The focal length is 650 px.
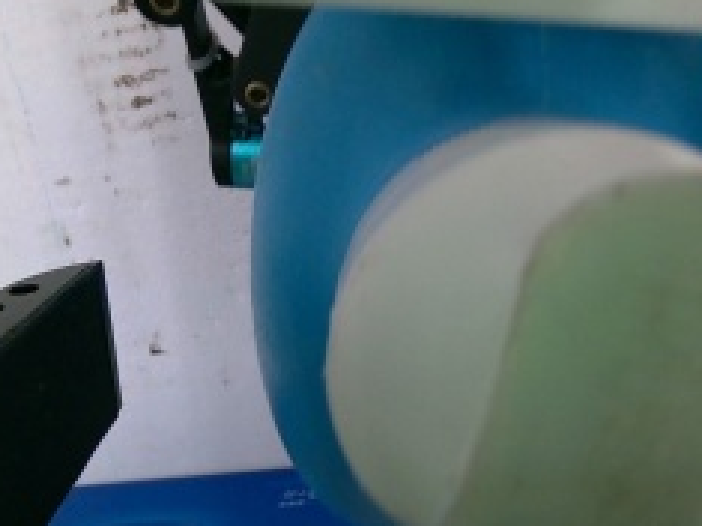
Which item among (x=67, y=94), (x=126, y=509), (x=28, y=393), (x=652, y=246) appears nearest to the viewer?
(x=652, y=246)

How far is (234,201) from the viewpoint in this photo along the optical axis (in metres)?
0.341

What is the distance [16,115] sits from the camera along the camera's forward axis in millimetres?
331

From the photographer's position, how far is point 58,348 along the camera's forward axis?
0.085m

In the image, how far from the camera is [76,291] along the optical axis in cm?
9.0

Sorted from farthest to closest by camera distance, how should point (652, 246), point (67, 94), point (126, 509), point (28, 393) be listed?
point (126, 509) > point (67, 94) > point (28, 393) > point (652, 246)

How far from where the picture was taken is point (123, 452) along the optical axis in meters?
0.377

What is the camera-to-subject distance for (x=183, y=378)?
36.6 centimetres

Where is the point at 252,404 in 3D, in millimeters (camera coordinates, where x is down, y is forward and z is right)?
(81, 370, -56)

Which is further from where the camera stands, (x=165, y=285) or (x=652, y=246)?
(x=165, y=285)

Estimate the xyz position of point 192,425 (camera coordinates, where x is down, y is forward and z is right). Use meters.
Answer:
(0.094, 0.373, -0.091)

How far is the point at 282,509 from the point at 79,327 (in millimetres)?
278

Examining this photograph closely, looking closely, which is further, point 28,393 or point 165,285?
point 165,285

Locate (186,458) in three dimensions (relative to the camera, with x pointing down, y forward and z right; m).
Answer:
(0.115, 0.378, -0.096)

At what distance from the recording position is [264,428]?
1.227 ft

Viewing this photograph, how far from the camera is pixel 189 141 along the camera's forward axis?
13.15 inches

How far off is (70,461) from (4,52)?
301 mm

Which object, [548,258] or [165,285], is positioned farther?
[165,285]

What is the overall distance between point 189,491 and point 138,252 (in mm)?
138

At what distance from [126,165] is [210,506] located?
0.187m

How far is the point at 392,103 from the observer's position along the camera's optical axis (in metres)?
0.070

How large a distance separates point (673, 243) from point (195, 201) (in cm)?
30.9
